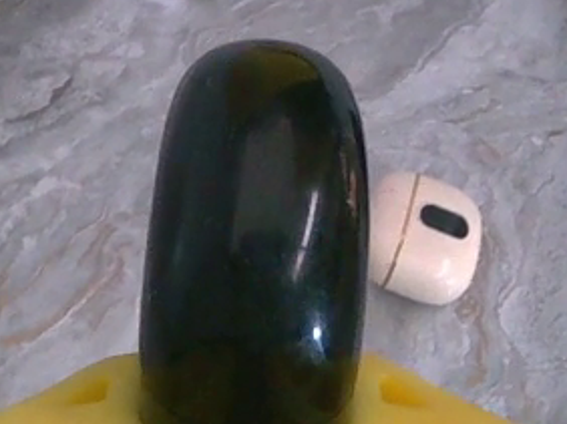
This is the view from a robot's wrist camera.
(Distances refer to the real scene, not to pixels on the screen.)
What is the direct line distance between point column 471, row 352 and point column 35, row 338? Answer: 0.155m
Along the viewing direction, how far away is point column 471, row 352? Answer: 0.301m
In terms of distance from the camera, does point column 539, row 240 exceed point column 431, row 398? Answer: yes
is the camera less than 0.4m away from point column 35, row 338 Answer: yes
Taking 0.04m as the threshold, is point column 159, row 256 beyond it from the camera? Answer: yes
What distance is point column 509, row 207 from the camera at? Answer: 0.353m
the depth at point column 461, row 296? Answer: 0.317m
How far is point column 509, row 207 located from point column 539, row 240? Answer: 0.019m
